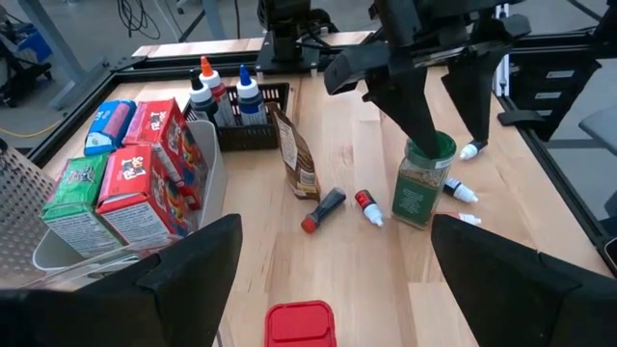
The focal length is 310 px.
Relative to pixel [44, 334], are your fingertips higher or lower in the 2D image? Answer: Higher
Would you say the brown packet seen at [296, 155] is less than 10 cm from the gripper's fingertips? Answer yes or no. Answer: No
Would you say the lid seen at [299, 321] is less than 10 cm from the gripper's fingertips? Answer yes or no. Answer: No
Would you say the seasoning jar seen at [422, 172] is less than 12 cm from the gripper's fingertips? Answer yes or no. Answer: No
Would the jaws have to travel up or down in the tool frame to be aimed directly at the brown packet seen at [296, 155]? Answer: Down
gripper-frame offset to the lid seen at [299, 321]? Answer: Left by 1.9 cm, down by 11.4 cm and forward by 7.3 cm
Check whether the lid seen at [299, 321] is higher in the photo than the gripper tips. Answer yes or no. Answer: No
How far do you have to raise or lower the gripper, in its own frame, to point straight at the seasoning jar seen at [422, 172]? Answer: Down by 4.3 cm
